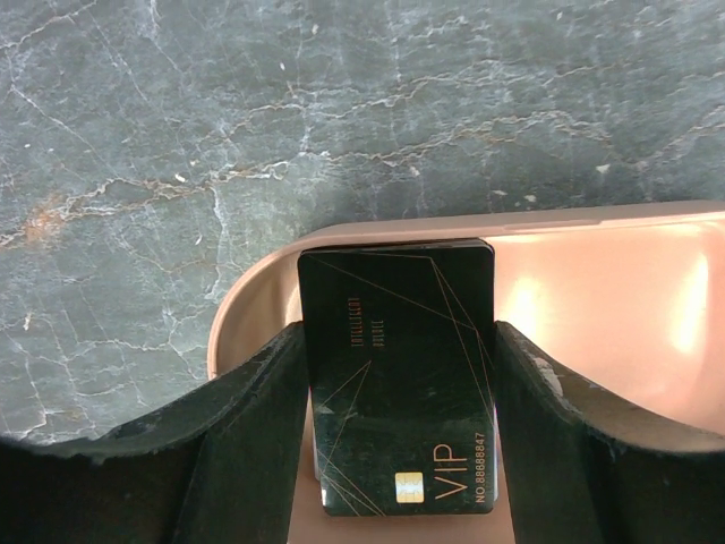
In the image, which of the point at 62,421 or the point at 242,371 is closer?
the point at 242,371

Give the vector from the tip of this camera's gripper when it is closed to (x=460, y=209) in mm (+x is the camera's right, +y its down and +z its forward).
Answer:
(22, -41, 18)

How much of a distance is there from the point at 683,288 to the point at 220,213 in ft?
0.538

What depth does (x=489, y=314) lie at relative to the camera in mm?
133

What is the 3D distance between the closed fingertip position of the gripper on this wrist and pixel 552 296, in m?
0.059

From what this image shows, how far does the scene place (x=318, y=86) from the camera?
0.533ft

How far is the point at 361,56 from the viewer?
0.159 metres

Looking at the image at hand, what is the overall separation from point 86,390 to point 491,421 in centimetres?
14.9

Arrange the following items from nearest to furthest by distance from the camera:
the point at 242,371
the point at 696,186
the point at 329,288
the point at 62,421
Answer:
the point at 242,371 → the point at 329,288 → the point at 696,186 → the point at 62,421

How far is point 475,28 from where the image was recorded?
0.506ft

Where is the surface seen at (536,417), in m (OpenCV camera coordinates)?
(0.034, 0.028, 0.092)

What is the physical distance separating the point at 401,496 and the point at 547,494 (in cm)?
7.4

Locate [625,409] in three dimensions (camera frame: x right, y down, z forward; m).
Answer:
(0.046, 0.024, 0.080)

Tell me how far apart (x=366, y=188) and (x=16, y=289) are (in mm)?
131

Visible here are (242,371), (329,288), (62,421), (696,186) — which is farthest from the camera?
(62,421)

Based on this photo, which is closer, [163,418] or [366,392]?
[163,418]

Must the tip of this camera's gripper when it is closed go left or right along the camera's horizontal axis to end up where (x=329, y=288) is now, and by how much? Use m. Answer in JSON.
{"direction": "left", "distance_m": 0.021}

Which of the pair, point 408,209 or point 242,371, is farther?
point 408,209

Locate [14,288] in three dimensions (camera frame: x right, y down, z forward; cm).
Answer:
(-12.4, 0.6, 18.6)

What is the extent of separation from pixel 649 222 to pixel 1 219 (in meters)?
0.214

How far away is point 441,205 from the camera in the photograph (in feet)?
0.546

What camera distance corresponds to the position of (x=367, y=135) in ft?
0.538

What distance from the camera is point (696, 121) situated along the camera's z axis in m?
0.153

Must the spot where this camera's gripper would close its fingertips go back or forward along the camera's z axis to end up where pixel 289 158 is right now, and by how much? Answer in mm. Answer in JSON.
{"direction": "forward", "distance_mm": 19}

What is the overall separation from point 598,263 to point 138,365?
6.69 inches

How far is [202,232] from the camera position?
0.576ft

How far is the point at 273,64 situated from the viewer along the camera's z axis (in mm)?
162
